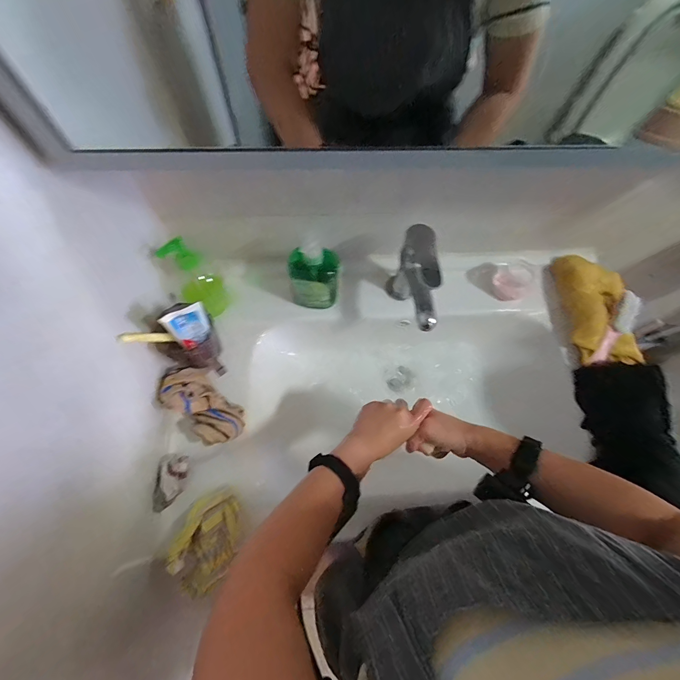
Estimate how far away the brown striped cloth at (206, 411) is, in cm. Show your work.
Edges: (165, 372), (238, 436)
True size: about 14.9 cm
Apparent size = sqrt((238 - 165)^2 + (436 - 372)^2) = 97 px
Focal length: about 330 px
Depth = focal length * true size / apparent size = 330 * 14.9 / 97 = 50.7 cm
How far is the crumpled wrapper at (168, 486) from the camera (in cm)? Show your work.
Edges: (172, 453), (160, 512)
True size: about 8.7 cm
Apparent size = sqrt((172 - 160)^2 + (512 - 453)^2) = 60 px
Depth = focal length * true size / apparent size = 330 * 8.7 / 60 = 47.8 cm
